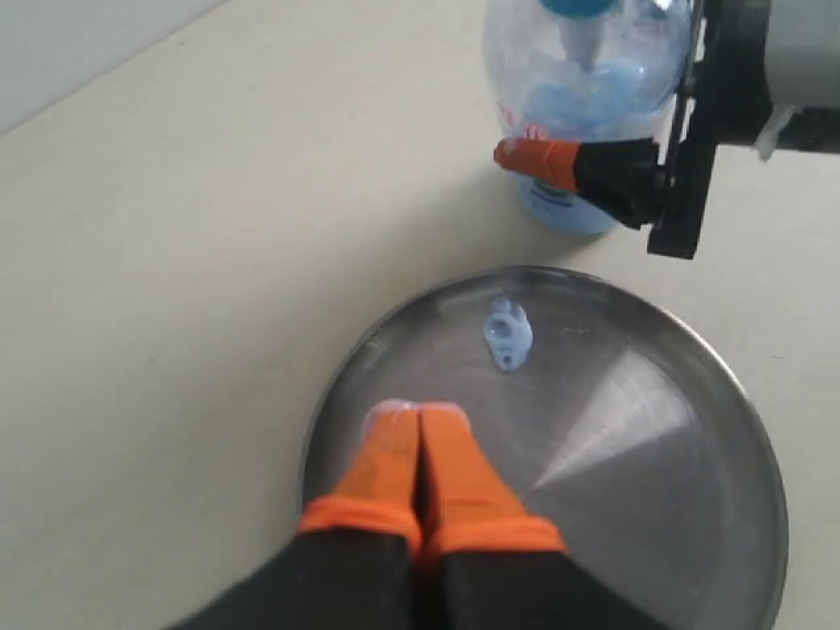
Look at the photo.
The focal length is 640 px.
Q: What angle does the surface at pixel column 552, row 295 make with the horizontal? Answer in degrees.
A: Approx. 23°.
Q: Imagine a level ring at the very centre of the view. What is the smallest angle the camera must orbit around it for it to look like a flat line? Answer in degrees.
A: Approx. 71°.
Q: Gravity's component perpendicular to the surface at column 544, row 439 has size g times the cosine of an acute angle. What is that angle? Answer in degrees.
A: Approx. 1°.
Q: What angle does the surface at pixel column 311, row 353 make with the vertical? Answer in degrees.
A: Approx. 90°.
